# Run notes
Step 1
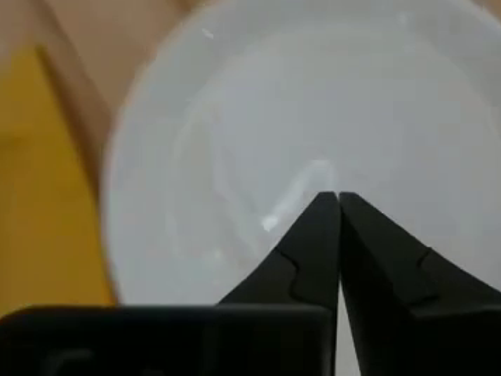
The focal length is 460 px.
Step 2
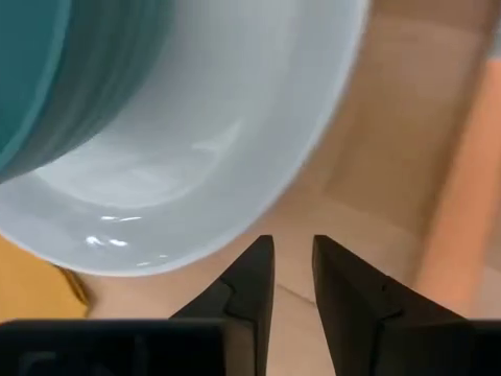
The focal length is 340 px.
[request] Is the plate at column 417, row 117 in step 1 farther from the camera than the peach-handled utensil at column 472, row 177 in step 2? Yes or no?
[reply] Yes.
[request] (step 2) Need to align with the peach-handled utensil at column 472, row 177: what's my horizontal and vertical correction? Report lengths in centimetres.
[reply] 6.2 cm right; 1.9 cm up.
